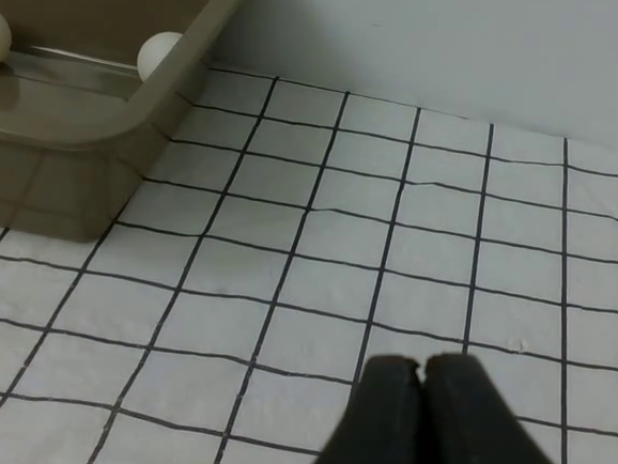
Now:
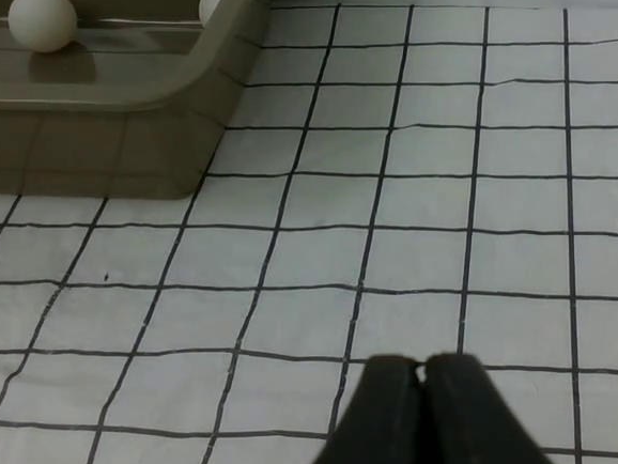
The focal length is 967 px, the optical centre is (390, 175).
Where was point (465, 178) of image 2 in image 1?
[373, 270]
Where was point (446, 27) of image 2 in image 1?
[377, 119]
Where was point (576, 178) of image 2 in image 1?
[479, 289]
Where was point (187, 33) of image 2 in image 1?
[120, 77]
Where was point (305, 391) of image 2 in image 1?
[179, 461]
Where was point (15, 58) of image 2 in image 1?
out of view
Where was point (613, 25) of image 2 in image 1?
[533, 148]
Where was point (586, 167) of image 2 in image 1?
[489, 280]
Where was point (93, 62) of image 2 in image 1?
[18, 88]
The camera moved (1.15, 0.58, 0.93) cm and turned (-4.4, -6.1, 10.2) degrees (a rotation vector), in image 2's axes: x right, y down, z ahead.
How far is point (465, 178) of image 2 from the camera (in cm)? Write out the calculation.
In image 1: (373, 270)
Lens distortion: small
Corrected for the turn = (373, 270) rotated by (4.4, 6.1, -10.2) degrees = (486, 188)
Shift in x = 486 − 465 = 21 px
Pixels from centre = 486 − 390 = 96 px
Depth = (focal length × move right − pixels from centre × move ahead) ÷ shift = (967 × 1.15 − 96 × 0.93) ÷ 21 = (1112.05 − 89.28) ÷ 21 = 1022.77 ÷ 21 = 48.7 cm
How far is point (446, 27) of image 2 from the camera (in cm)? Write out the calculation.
In image 1: (377, 119)
Lens distortion: small
Corrected for the turn = (377, 119) rotated by (4.4, 6.1, -10.2) degrees = (463, 38)
Shift in x = 463 − 446 = 17 px
Pixels from centre = 463 − 390 = 73 px
Depth = (focal length × move right − pixels from centre × move ahead) ÷ shift = (967 × 1.15 − 73 × 0.93) ÷ 17 = (1112.05 − 67.89) ÷ 17 = 1044.16 ÷ 17 = 61.4 cm
